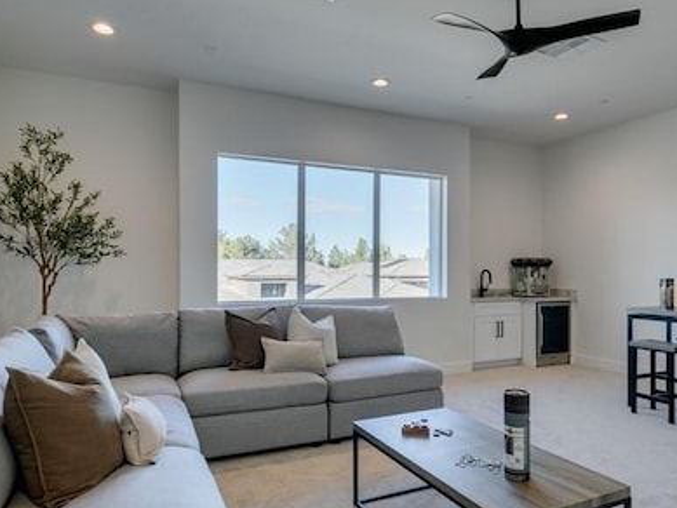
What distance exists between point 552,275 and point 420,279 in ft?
6.86

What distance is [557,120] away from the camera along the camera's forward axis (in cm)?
547

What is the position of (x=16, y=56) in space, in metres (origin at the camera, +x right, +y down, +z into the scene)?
(-2.56, -1.58, 4.27)

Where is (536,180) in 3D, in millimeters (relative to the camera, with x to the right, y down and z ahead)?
(2738, -1006, 6634)

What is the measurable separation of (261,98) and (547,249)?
4.17 m

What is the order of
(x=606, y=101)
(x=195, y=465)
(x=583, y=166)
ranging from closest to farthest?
(x=195, y=465)
(x=606, y=101)
(x=583, y=166)

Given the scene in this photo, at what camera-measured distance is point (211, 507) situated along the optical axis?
5.17 ft

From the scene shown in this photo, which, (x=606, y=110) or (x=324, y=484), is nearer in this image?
(x=324, y=484)

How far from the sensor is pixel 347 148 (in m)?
5.23

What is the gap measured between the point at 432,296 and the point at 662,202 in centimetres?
264

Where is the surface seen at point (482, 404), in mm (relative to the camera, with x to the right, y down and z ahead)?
(1279, 1324, 4223)

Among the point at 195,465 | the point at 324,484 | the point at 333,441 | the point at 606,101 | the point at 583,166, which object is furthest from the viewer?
the point at 583,166

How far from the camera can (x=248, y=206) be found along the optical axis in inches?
196

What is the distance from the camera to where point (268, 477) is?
2.84m

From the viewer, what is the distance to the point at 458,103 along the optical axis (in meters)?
5.00

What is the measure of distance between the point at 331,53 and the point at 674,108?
366 centimetres

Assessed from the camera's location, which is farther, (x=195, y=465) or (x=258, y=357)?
(x=258, y=357)

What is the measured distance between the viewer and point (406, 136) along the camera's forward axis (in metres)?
5.49

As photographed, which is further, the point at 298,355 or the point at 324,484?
the point at 298,355

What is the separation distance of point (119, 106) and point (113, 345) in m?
2.52

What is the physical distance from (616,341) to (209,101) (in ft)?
16.7

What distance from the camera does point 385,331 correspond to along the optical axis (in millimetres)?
4125

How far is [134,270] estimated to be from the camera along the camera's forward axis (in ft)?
15.9
